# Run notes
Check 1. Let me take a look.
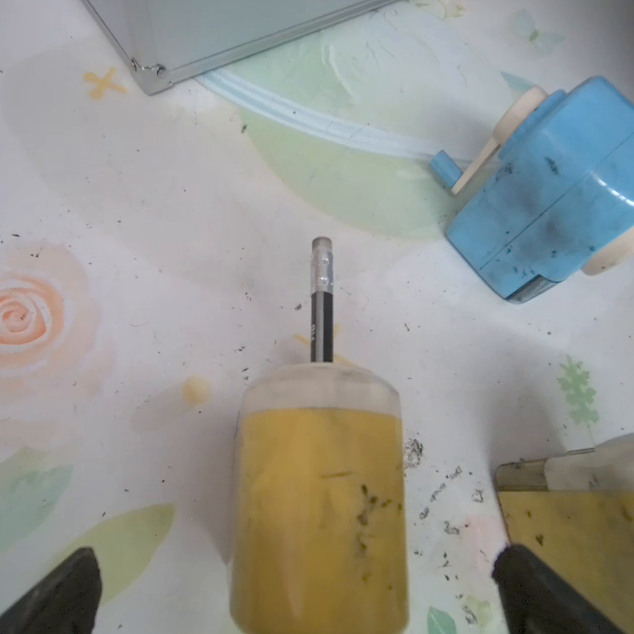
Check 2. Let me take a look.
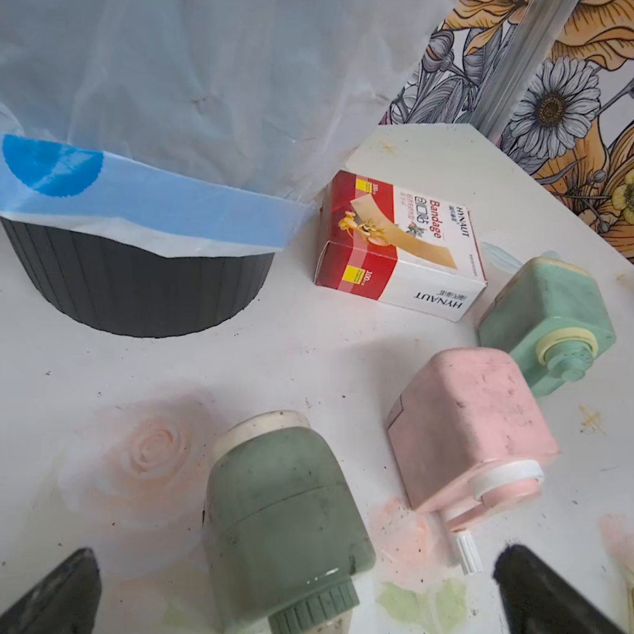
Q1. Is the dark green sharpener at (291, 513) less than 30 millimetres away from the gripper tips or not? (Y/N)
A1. N

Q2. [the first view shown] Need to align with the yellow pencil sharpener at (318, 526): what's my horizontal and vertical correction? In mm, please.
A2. right 3, then up 10

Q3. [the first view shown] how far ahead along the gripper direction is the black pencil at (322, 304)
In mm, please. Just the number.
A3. 64

